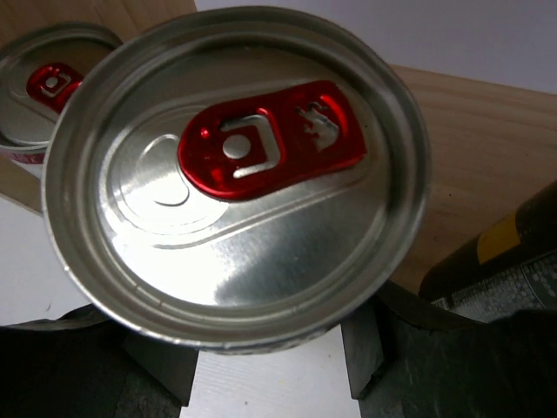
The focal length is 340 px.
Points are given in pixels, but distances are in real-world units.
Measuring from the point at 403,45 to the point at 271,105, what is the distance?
222 millimetres

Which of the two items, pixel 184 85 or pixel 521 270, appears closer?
pixel 184 85

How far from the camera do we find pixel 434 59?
0.25 metres

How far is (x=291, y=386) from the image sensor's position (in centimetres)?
37.5

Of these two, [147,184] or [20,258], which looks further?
[20,258]

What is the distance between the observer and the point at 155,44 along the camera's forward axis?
82 mm

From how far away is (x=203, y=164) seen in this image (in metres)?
0.07

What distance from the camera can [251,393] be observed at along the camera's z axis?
375 millimetres

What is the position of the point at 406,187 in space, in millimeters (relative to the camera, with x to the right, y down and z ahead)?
(27, -4, 78)

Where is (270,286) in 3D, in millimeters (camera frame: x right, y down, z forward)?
(-3, 16, 70)

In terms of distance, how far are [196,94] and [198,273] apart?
41mm

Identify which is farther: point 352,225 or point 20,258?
point 20,258

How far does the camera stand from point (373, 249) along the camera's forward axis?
73 millimetres

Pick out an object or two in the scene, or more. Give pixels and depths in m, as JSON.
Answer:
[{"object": "red-tab can", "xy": [235, 174], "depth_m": 0.072}]

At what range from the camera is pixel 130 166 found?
75mm

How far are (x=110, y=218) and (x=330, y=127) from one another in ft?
0.17

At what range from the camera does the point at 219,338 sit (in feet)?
0.21

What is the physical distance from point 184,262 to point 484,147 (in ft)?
0.75
